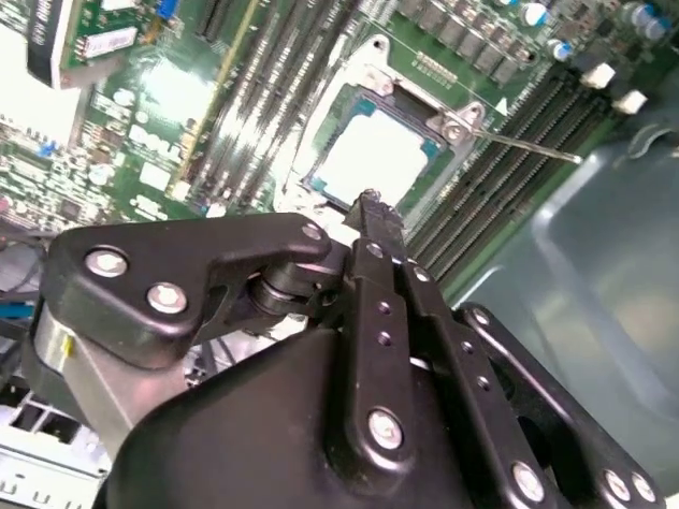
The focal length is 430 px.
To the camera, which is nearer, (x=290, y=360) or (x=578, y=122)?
(x=290, y=360)

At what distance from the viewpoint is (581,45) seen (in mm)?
186

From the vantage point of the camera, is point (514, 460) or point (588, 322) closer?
point (514, 460)

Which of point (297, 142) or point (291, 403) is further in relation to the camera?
point (297, 142)

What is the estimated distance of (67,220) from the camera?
244mm

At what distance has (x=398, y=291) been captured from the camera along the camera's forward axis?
0.12 meters

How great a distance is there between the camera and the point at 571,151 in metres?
0.21

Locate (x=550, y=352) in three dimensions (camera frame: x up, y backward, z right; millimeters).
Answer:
(-42, -183, 91)

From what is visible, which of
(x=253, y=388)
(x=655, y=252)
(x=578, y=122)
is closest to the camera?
(x=253, y=388)

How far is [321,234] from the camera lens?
116mm

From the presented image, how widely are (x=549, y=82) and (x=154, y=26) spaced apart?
176 mm

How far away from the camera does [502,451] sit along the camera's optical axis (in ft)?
0.22

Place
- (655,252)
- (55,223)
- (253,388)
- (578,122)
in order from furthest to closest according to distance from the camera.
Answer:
(55,223), (578,122), (655,252), (253,388)

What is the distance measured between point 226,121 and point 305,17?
6.0cm

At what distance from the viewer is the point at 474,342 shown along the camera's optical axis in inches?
3.88

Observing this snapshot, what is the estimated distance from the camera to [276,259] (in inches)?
3.99

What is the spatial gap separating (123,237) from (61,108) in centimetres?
16.9

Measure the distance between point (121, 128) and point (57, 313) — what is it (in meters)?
0.17

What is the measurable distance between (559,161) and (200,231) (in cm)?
19.2

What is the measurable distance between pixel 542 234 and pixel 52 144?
0.26m

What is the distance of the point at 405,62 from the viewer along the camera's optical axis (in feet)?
0.63

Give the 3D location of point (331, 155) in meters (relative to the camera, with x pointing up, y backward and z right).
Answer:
(0.049, -0.209, -0.004)

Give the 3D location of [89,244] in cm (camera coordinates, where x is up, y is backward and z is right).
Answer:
(0.2, -7.1, -4.2)
